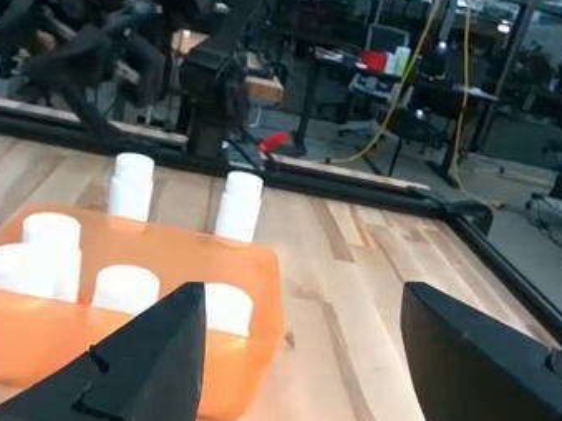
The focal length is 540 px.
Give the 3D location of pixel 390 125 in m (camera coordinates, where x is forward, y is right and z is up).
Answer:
(3.660, 0.729, 0.570)

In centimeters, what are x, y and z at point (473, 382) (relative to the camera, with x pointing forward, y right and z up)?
(8.0, 2.8, -2.5)

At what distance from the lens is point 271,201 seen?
720 mm

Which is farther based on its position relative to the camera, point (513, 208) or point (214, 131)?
point (513, 208)

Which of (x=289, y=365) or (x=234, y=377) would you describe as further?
(x=289, y=365)

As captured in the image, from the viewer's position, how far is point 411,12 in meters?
3.824

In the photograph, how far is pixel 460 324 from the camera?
0.086 metres

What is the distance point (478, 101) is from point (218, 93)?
337.3 cm

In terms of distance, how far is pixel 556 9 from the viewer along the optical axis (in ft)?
13.358

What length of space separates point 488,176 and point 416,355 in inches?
171.78

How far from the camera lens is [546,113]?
415.6 cm

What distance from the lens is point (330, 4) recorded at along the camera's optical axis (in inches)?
149.40

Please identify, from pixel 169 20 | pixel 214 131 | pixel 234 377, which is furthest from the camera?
pixel 214 131

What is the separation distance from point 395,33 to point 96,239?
3551mm

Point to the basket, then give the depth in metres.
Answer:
(237, 370), 0.305 metres

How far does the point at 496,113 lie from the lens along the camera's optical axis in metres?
4.249

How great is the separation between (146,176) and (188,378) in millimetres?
459

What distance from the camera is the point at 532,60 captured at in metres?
4.103
